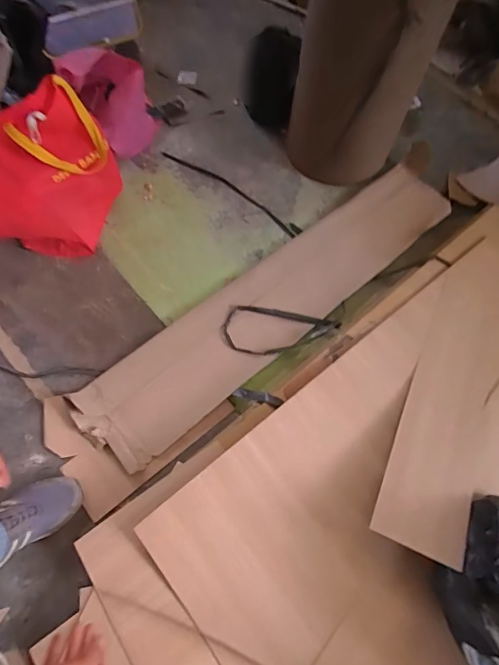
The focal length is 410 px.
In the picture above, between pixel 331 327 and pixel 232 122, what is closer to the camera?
pixel 331 327

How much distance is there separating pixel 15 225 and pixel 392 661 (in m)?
1.266

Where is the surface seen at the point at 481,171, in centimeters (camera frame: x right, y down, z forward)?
(86.4, -60.2, 149.3)

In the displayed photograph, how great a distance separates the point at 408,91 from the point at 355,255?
49.9cm

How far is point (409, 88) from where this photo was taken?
1157mm

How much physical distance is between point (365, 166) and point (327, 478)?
41.20 inches

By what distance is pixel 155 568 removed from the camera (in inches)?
31.49

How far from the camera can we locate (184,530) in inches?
32.34

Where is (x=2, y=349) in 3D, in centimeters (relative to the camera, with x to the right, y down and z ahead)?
(-62.3, 4.1, 103.5)

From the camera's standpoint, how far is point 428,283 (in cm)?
113.6

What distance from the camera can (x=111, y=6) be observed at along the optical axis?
140.0 cm

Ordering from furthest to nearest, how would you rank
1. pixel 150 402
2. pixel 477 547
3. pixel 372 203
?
pixel 372 203 > pixel 150 402 > pixel 477 547

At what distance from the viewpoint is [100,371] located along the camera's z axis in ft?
3.342

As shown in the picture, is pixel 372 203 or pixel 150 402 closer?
pixel 150 402

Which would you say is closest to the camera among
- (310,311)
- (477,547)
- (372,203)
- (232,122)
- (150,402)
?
(477,547)

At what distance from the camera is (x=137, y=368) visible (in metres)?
1.028

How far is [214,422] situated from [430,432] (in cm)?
49.3

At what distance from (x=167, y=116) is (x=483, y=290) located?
3.878 feet

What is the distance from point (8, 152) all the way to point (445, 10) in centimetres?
114.3

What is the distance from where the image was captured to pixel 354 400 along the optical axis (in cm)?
90.6

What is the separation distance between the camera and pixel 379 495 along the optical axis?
2.700ft

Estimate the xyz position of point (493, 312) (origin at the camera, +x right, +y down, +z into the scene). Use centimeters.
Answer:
(67.5, -5.7, 112.1)

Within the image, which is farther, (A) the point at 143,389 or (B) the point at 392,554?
(A) the point at 143,389
